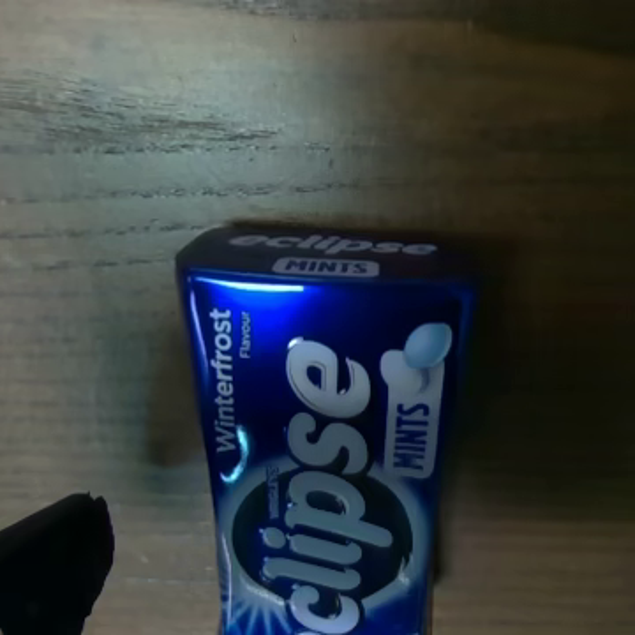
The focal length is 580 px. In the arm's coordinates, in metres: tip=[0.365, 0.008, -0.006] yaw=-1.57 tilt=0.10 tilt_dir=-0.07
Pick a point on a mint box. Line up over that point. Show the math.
Mint box: pixel (327, 461)
Going straight down, the gripper lands at: (386, 500)
Gap right in the picture ≈ -0.008 m
Gap up in the picture ≈ 0.018 m
Picture right, in the arm's axes = (cos(yaw), sin(yaw)) = (cos(-1.57), sin(-1.57)) = (0.001, -1.000)
Picture up, in the arm's axes = (-sin(yaw), cos(yaw)) = (1.000, 0.001)
Move = gap right × picture right + gap up × picture up = -0.008 × (0.001, -1.000) + 0.018 × (1.000, 0.001) = (0.018, 0.008) m
Goal = tip + move = (0.365, 0.008) + (0.018, 0.008) = (0.383, 0.016) m
Length of the move = √(0.018² + 0.008²) = 0.01970 m
Lined up to begin with (within 0.02 m)? 0.01970 < 0.02, so yes
